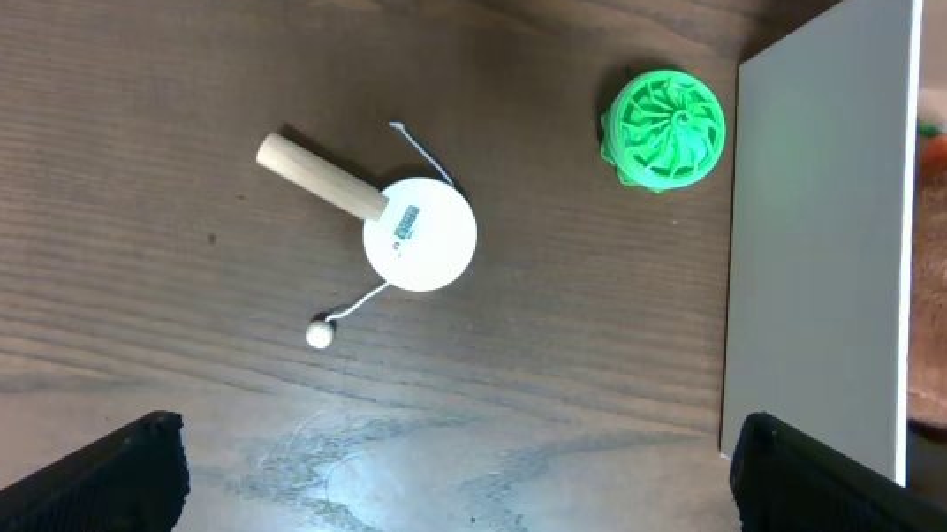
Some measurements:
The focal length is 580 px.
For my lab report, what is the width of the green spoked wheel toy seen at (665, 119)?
5.2cm
